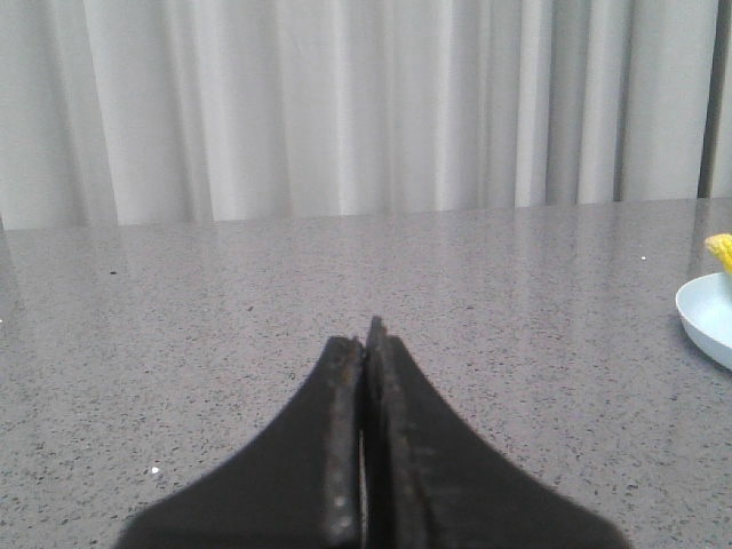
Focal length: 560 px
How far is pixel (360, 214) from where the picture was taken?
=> roughly 752 mm
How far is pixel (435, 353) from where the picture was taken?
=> roughly 365 mm
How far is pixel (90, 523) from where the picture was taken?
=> roughly 237 mm
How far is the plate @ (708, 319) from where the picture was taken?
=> roughly 381 mm
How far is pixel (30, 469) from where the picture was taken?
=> roughly 273 mm
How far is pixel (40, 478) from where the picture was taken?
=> roughly 266 mm
